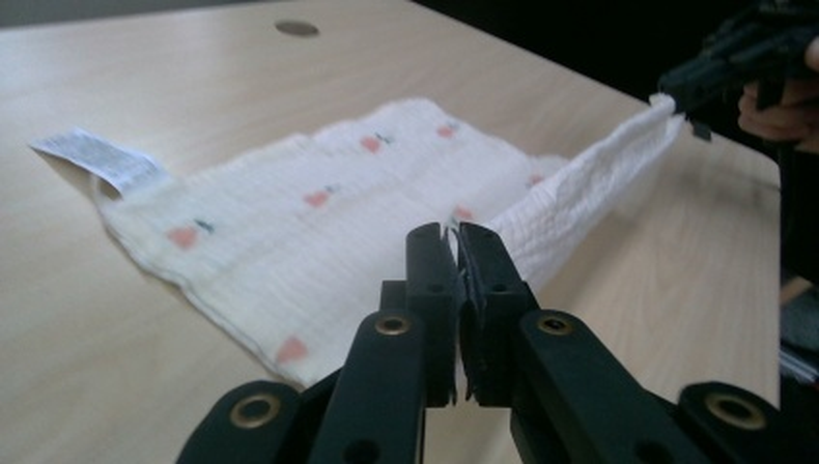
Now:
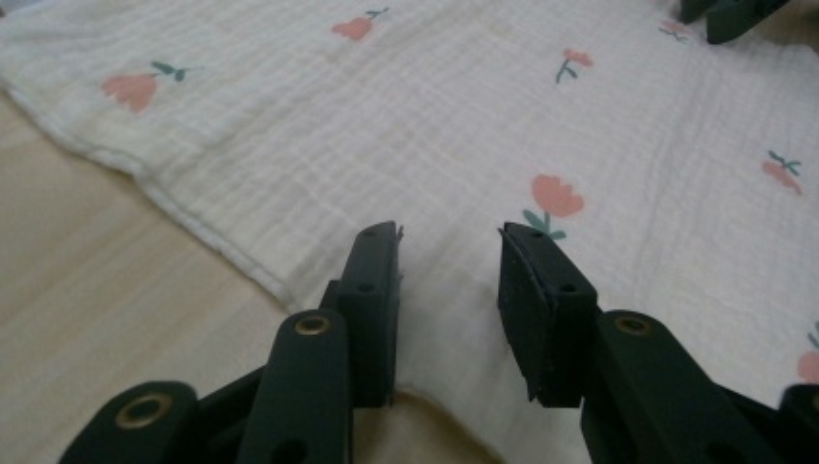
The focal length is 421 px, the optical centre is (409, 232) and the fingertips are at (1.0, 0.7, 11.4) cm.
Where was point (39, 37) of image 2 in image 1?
[137, 208]
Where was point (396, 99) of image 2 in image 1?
[337, 242]
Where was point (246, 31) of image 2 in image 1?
[251, 202]
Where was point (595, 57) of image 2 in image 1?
[476, 213]
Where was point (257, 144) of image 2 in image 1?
[250, 268]
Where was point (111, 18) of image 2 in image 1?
[176, 196]
